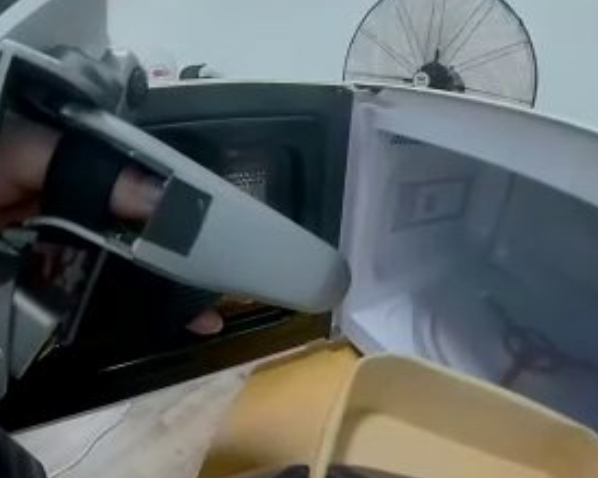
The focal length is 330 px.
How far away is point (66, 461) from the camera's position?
2.919 ft

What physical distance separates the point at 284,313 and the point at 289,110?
17.6cm

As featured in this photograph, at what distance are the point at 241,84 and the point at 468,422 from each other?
231 millimetres

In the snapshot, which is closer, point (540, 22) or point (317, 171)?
point (317, 171)

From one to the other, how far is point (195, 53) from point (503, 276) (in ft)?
9.849

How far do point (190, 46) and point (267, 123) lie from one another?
119.32 inches

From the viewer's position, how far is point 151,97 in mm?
188

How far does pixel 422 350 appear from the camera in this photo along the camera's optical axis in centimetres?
27.3

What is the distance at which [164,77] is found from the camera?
110.95 inches

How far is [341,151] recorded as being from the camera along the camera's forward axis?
9.74 inches

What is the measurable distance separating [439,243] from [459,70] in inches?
41.34

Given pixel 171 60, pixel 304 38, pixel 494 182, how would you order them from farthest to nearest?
pixel 171 60 > pixel 304 38 > pixel 494 182

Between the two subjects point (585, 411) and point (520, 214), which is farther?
point (520, 214)

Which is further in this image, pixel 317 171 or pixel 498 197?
pixel 498 197

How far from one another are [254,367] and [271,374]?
0.068 feet

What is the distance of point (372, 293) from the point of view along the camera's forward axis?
0.321 meters

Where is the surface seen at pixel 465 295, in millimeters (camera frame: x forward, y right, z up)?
(344, 191, -61)

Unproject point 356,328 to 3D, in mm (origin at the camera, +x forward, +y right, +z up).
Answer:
(314, 57, -88)

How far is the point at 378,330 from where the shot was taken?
0.986ft

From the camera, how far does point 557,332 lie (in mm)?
285

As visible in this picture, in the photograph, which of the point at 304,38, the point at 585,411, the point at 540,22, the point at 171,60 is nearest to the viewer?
the point at 585,411

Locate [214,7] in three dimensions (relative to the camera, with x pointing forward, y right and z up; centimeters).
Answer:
(234.9, -65.7, 180.1)

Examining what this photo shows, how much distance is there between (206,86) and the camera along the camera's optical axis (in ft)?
0.646
